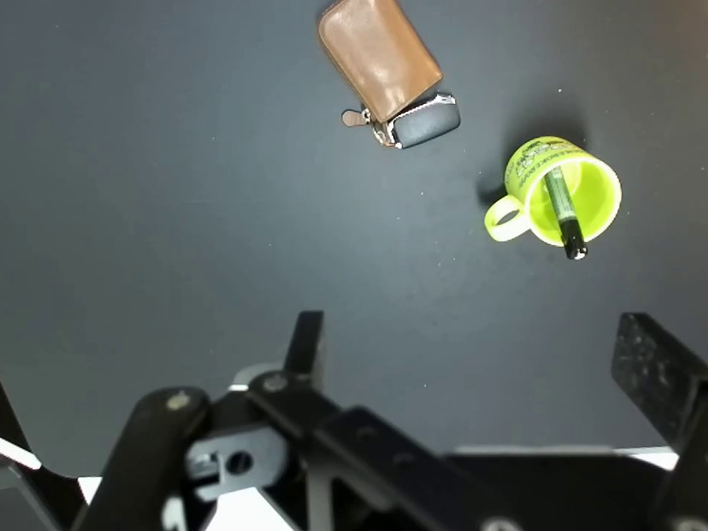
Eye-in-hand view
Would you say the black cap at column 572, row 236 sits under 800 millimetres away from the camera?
Yes.
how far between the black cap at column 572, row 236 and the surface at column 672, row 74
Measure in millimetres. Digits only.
204
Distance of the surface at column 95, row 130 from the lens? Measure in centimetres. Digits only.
57.4
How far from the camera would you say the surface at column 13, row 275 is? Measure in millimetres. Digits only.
649
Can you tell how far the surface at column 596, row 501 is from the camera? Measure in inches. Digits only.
3.3
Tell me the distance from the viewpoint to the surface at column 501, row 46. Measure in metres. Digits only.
0.526
